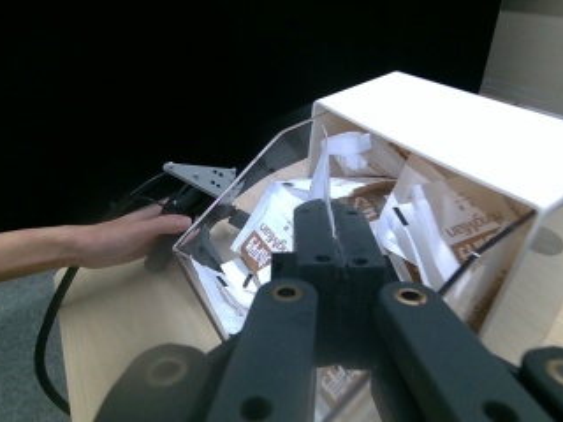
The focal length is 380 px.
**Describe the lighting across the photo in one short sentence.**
The lighting is uneven, with a very dark background and a brightly lit area in front.

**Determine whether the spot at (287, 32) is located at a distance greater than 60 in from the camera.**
no

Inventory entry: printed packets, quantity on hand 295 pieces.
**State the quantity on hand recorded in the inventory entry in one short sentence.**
The quantity on hand is 295 pieces.

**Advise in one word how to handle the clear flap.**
Gently

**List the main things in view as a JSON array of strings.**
["hand and forearm", "black gripper", "white box with a clear flap", "white and brown printed packets", "black cable", "metal plate with holes", "light wooden tabletop"]

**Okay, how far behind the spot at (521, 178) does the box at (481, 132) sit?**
1.2 in

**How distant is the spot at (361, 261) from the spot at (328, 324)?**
0.6 in

